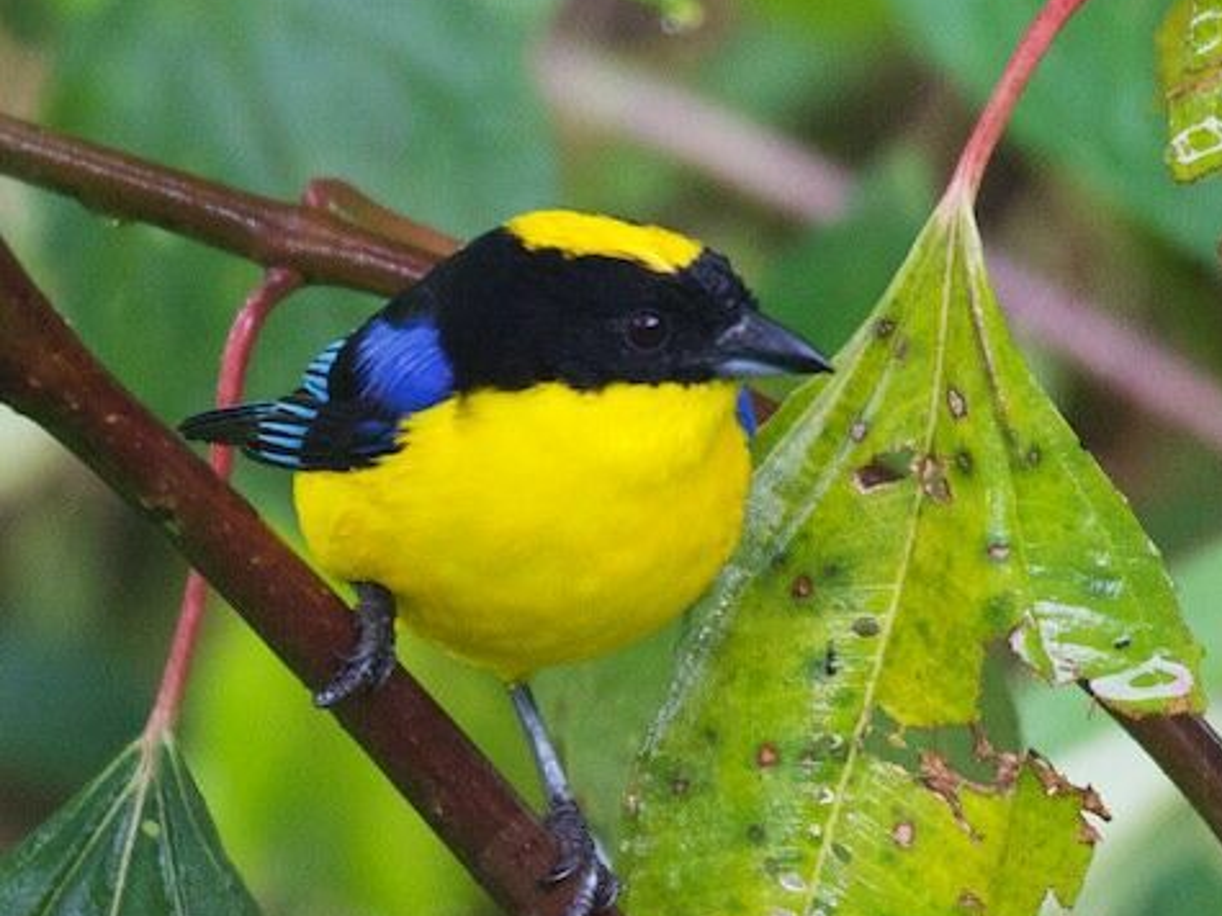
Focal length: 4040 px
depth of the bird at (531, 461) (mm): 566
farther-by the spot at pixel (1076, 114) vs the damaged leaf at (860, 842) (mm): 246
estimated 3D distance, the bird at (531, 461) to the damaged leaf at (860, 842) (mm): 116
